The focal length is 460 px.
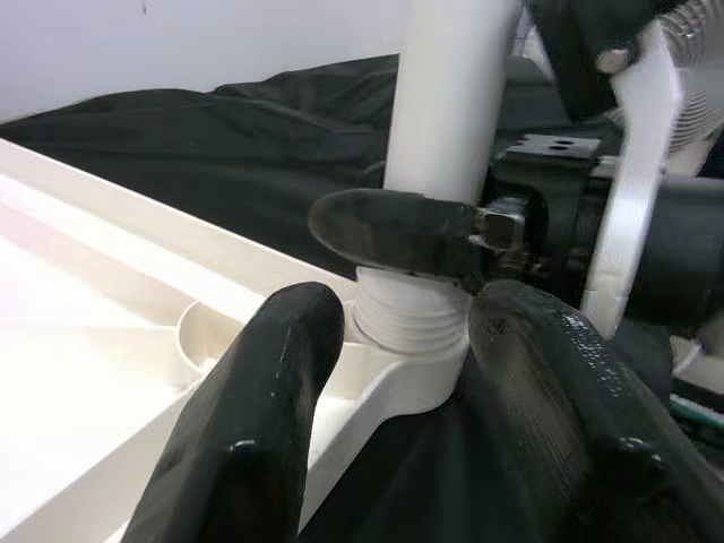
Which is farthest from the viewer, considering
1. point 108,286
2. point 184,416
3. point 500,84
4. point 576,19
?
point 108,286

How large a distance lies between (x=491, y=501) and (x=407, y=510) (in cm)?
3.1

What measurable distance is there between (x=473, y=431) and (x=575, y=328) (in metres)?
0.134

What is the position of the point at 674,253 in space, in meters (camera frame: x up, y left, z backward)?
(0.004, -0.078, -0.116)

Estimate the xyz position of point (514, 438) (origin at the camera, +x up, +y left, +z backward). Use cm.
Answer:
(-2.8, -2.4, -7.6)

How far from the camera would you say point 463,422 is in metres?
0.194

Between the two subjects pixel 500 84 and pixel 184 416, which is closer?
pixel 184 416

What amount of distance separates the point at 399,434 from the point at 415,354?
0.034 m

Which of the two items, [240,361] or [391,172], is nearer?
[240,361]

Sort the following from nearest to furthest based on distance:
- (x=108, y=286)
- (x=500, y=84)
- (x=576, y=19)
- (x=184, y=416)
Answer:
(x=184, y=416), (x=576, y=19), (x=500, y=84), (x=108, y=286)

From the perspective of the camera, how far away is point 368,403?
17.5 centimetres

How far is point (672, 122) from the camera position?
0.342 feet

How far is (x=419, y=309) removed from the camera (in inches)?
6.64

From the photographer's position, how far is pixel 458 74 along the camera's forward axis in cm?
14.0

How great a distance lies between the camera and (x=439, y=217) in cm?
13.4

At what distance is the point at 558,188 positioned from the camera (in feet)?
0.409

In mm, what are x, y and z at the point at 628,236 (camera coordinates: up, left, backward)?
(8, -64, -112)

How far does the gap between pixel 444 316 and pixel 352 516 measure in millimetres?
77

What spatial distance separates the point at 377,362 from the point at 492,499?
0.213 feet

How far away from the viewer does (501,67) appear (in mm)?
143

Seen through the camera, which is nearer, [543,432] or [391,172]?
[543,432]

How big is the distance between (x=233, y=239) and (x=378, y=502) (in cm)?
14.5

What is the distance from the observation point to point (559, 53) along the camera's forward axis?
0.367ft
